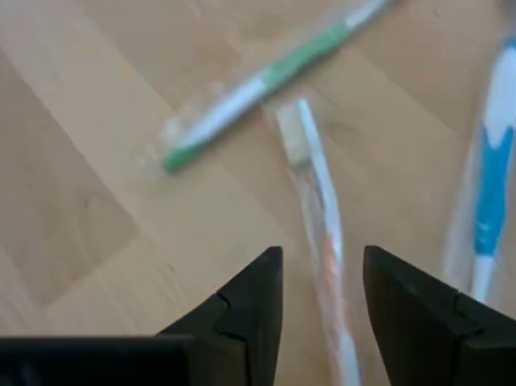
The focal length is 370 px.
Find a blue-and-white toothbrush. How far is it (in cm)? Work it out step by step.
Position in the image: (499, 121)
Edge pixels: (480, 167), (508, 170)
Span in pixels = sqrt((508 - 480)**2 + (170 - 167)**2) = 28 px
True span ~ 1.2 cm
Distance from the camera = focal length * true span / span in pixels = 370 * 1.2 / 28 = 15.9 cm
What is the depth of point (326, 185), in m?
0.163
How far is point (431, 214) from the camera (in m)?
0.159
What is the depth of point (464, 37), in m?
0.197
